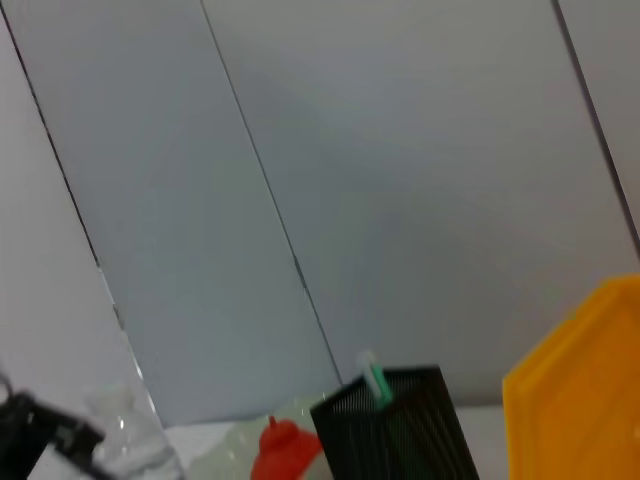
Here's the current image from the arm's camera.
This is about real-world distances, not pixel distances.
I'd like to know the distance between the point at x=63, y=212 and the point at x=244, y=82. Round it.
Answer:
About 0.43 m.
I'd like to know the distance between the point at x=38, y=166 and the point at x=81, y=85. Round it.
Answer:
About 0.15 m.
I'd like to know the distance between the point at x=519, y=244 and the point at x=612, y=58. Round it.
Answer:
About 0.18 m.
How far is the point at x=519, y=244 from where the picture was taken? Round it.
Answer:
Its depth is about 0.57 m.
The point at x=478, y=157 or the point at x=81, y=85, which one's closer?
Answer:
That's the point at x=478, y=157.
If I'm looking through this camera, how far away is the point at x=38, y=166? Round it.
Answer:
Its depth is about 0.97 m.
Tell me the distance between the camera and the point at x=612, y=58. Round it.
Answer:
Roughly 0.47 m from the viewpoint.
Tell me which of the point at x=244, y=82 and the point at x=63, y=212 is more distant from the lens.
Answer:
It would be the point at x=63, y=212.
